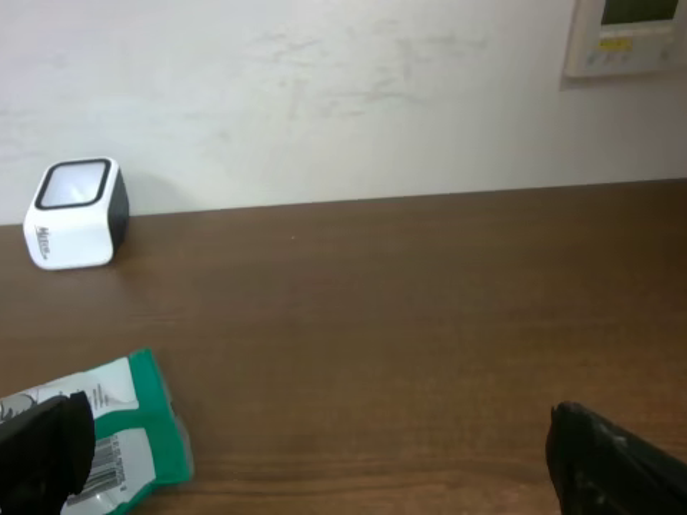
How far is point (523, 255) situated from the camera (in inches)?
19.49

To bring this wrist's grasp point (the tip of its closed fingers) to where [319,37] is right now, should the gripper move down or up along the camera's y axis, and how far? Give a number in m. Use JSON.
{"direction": "up", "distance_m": 0.284}

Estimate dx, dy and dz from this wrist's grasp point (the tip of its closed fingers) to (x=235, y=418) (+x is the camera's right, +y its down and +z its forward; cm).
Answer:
(-6.6, 7.5, 21.7)

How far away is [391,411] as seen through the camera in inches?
12.46

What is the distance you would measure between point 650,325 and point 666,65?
352 millimetres

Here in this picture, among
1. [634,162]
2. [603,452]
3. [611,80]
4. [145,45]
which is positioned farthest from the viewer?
[634,162]

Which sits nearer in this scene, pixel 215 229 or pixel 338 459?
pixel 338 459

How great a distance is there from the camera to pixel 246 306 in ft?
1.399

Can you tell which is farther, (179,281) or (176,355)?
(179,281)

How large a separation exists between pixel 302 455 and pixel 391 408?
0.227ft

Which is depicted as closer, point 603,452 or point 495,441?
point 603,452

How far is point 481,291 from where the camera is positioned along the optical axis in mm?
439

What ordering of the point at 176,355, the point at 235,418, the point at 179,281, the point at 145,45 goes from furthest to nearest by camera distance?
the point at 145,45
the point at 179,281
the point at 176,355
the point at 235,418

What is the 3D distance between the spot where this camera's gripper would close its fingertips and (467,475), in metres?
0.216

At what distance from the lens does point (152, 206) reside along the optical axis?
61.2 cm

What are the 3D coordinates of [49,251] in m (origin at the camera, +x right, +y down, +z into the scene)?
(-0.320, -0.007, 0.479)

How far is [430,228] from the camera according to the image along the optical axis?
1.820ft

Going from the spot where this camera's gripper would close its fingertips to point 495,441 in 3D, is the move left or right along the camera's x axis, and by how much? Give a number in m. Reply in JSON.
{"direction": "right", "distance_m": 0.101}

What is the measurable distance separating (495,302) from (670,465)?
0.362 metres

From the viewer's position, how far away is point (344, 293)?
0.442m

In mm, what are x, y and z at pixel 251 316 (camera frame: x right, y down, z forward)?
(-83, 53, 413)

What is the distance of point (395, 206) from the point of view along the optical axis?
2.007 feet

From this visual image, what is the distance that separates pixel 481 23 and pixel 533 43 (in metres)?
0.067

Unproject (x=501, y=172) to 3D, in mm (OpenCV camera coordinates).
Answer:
(208, -113, 629)

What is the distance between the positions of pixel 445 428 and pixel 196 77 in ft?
1.517

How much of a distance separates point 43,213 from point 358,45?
1.299 ft

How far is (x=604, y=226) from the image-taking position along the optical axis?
545mm
